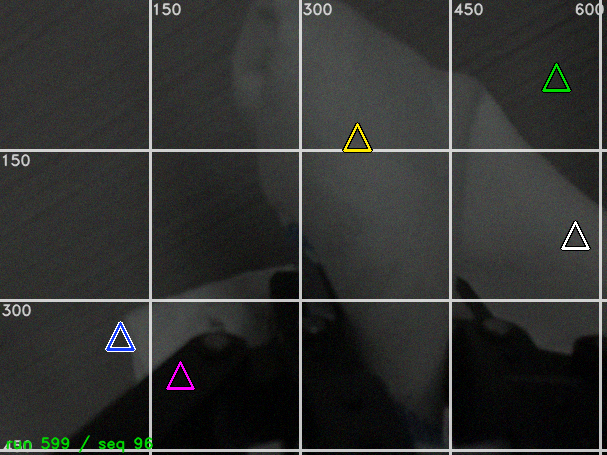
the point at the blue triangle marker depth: 209 mm.
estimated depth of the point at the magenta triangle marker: 110 mm.
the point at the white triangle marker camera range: 163 mm.
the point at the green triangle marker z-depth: 194 mm.
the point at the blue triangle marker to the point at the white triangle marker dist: 137 mm.
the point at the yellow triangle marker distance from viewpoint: 130 mm.
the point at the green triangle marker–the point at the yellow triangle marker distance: 92 mm.
